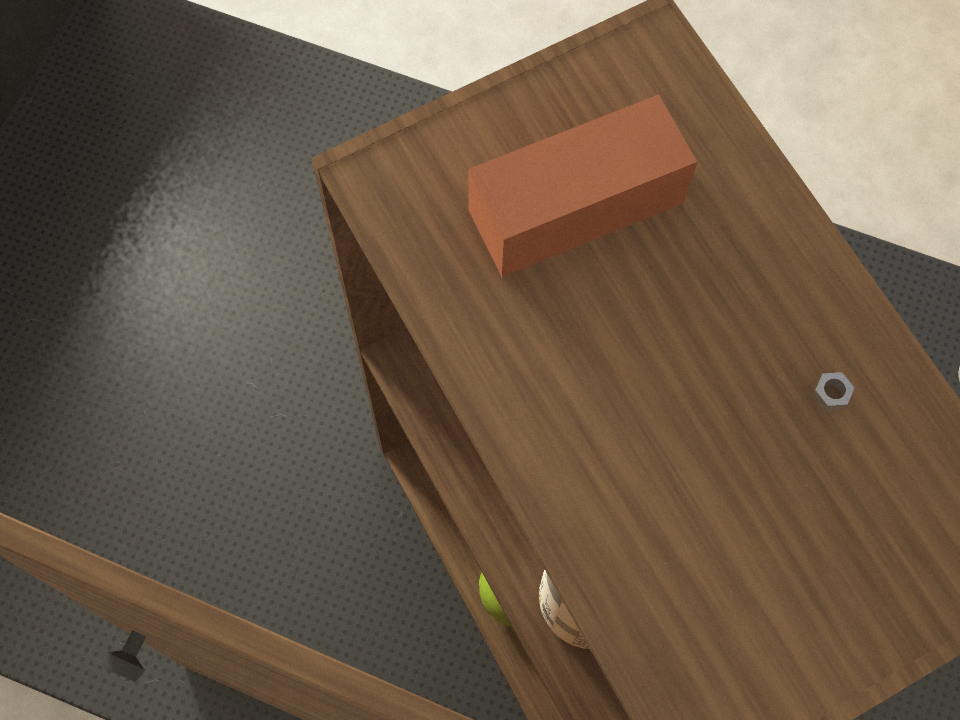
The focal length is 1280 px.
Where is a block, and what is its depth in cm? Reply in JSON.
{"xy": [580, 184], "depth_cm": 59.9}
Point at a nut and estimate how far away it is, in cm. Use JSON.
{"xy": [836, 382], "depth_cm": 60.4}
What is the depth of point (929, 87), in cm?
206.1
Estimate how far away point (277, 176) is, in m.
1.23
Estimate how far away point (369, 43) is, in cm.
208.4
